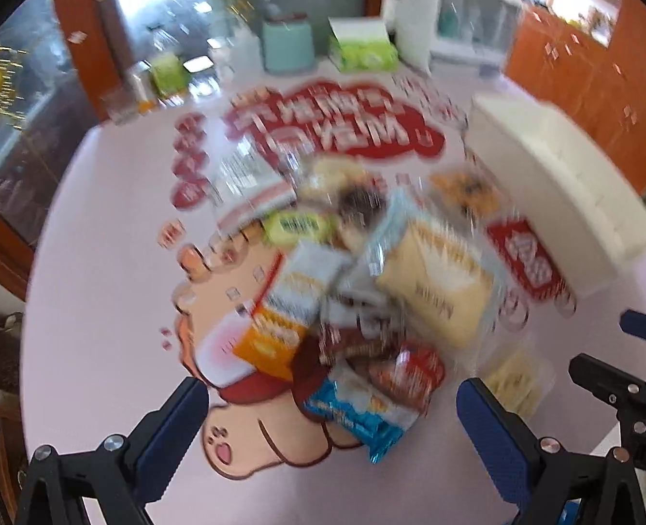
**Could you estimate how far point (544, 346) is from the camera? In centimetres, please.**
Roughly 24.0 cm.

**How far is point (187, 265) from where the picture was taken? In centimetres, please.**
Roughly 29.5 cm.

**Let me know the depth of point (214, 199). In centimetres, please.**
Roughly 34.2 cm.

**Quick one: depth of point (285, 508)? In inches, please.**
Roughly 6.9 in.

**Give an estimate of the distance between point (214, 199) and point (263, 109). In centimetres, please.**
Roughly 22.4 cm.

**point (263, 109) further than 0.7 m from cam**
Nope.

